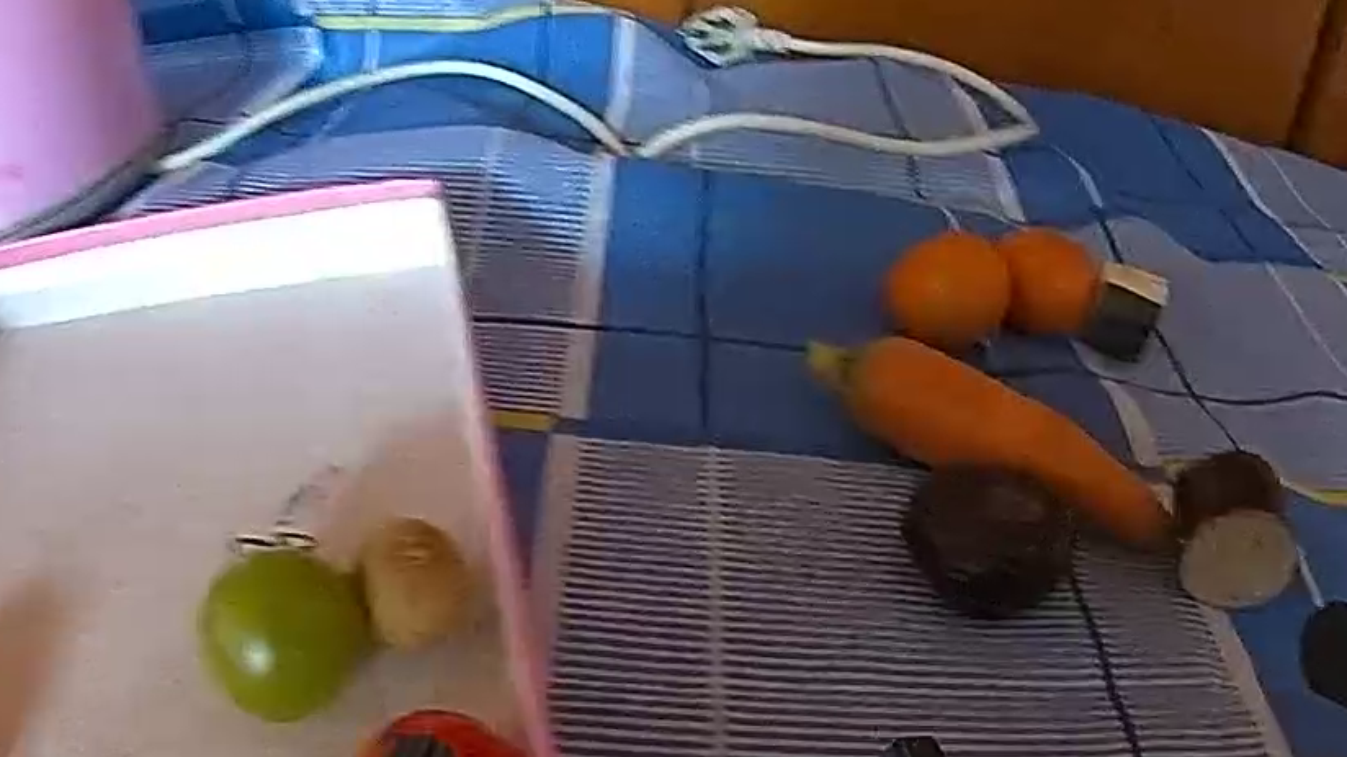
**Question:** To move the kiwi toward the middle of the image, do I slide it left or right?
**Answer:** right

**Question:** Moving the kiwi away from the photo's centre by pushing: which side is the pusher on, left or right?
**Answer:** right

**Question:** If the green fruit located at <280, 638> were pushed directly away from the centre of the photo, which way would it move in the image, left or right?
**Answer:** left

